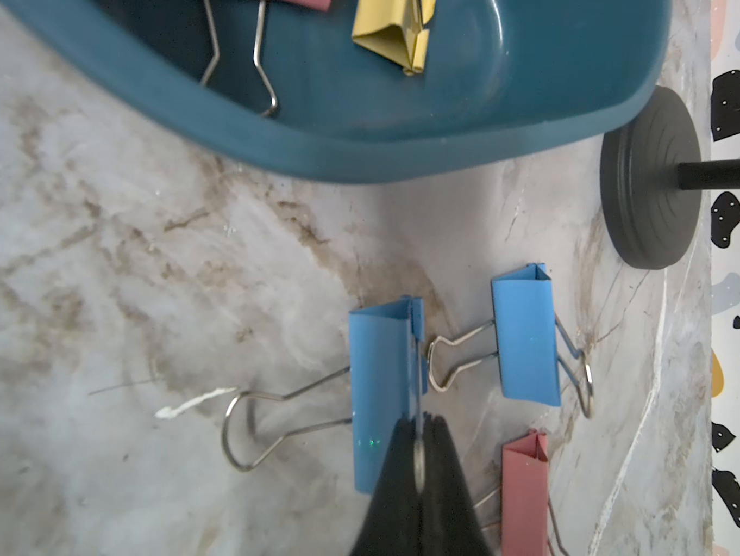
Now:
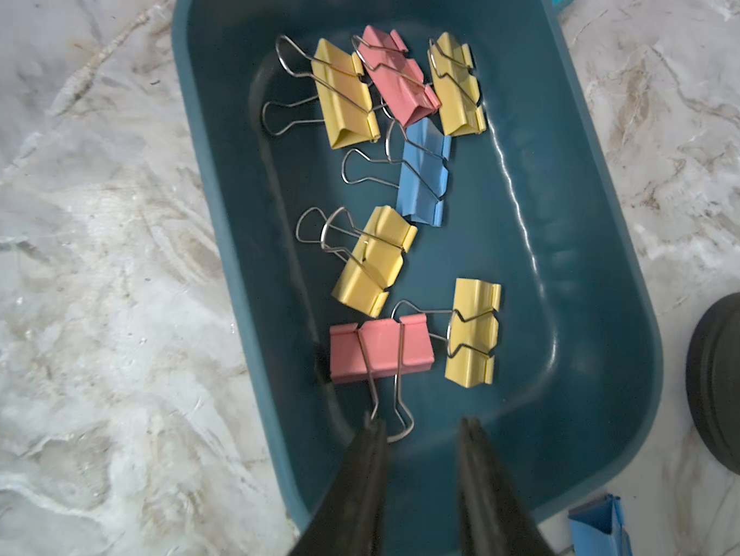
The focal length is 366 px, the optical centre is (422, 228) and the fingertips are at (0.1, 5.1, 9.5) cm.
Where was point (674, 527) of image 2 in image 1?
[578, 304]
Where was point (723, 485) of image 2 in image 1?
[614, 270]
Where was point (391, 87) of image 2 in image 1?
out of view
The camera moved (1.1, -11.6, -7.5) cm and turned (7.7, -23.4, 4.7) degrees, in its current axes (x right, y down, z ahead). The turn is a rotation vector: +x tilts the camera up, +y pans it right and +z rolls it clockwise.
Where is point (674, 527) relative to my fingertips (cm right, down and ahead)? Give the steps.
Same point in image 1: (578, 304)
Lens distortion: small
With the camera's turn undone = (578, 304) rotated by (-7.7, 23.4, -4.7) degrees = (834, 368)
Parallax in x = 834 - 674 = 160 px
Pixels from centre = 834 - 422 = 412 px
Depth = (focal length * move right - pixels from centre * move ahead) / parallax = (366 * 1.1 - 412 * (-7.5)) / 160 = (402.6 - (-3090)) / 160 = 3492.6 / 160 = 21.8 cm
Right of the camera: about 15.0 cm
Down from the camera: about 16.6 cm
Offset = (right, down, depth) - fingertips = (15.0, 16.6, 21.8) - (0.1, 5.1, 9.5) = (14.9, 11.5, 12.3) cm
Between the fingers? no
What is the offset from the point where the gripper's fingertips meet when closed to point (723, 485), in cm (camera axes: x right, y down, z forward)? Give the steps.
Same point in image 1: (614, 270)
Lens distortion: small
With the camera's turn undone = (614, 270) rotated by (-7.7, 23.4, -4.7) degrees = (894, 319)
Parallax in x = 894 - 723 = 171 px
Pixels from centre = 894 - 422 = 472 px
Depth = (focal length * move right - pixels from centre * move ahead) / parallax = (366 * 1.1 - 472 * (-7.5)) / 171 = (402.6 - (-3540)) / 171 = 3942.6 / 171 = 23.1 cm
Right of the camera: about 19.0 cm
Down from the camera: about 15.2 cm
Offset = (right, down, depth) - fingertips = (19.0, 15.2, 23.1) - (0.1, 5.1, 9.5) = (18.9, 10.1, 13.6) cm
Between the fingers? no
